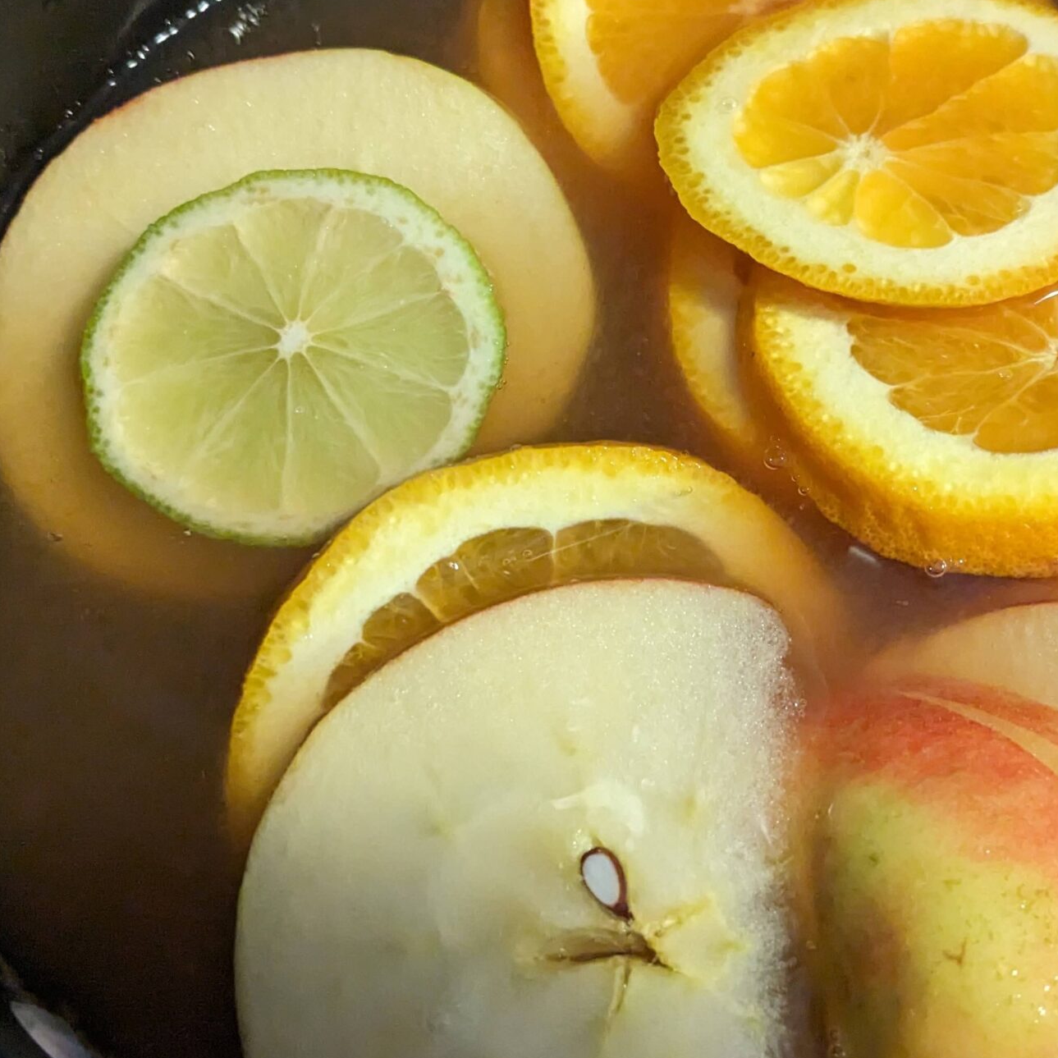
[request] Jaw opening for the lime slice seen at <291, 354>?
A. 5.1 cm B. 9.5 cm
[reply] A
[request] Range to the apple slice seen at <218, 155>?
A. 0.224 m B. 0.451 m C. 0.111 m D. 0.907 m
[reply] A
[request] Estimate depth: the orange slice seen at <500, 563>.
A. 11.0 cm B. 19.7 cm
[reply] B
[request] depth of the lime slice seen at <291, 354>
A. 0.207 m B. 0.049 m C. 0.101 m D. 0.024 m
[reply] A
